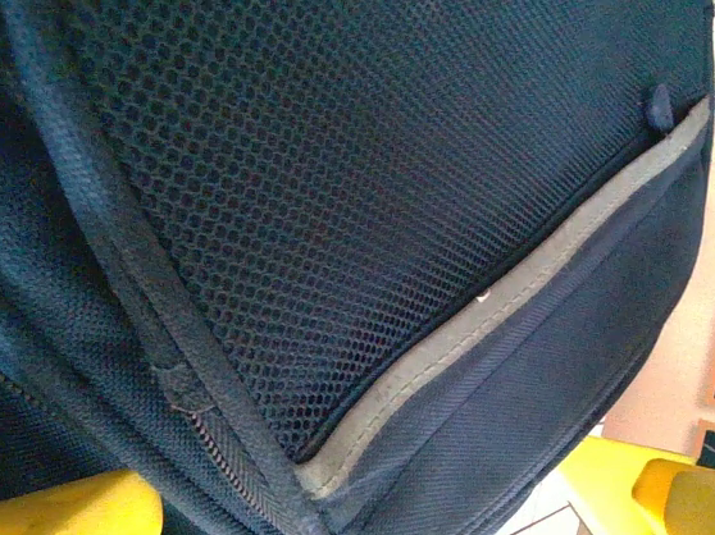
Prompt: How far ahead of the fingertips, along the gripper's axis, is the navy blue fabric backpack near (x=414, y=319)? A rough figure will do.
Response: 1 inch

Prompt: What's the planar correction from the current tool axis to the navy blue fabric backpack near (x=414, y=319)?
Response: Right by 0.1 centimetres / up by 2.2 centimetres

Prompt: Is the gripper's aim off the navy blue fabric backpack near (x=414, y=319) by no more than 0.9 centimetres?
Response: No

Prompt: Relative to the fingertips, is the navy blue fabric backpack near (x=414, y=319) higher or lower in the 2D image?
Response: Higher

